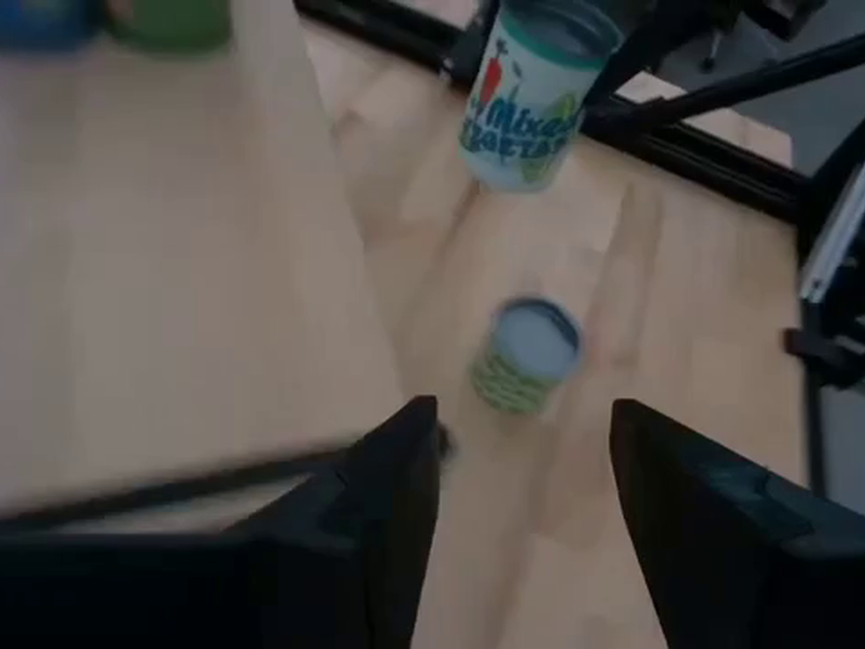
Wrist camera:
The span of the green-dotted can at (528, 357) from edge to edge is 5.6 centimeters.
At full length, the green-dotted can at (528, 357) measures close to 8.2 centimeters.
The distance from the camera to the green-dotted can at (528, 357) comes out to 38.4 centimeters.
